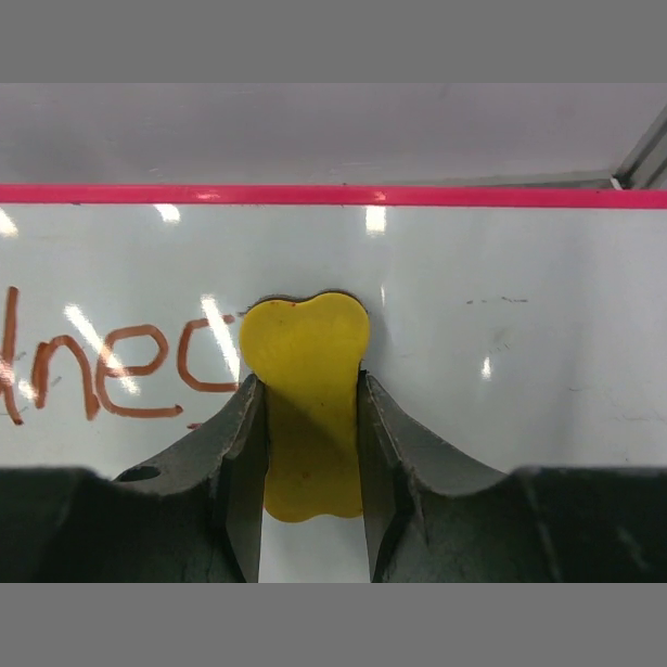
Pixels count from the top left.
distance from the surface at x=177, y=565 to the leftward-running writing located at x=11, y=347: 0.141 meters
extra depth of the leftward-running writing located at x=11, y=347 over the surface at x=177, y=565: 0.104 meters
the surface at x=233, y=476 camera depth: 0.072 meters
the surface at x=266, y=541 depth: 0.167 meters
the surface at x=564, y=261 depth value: 0.158 meters
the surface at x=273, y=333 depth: 0.131 meters
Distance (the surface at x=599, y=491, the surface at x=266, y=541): 0.153 meters
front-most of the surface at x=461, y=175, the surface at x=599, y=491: the surface at x=599, y=491
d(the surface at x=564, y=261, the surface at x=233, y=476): 0.135 meters
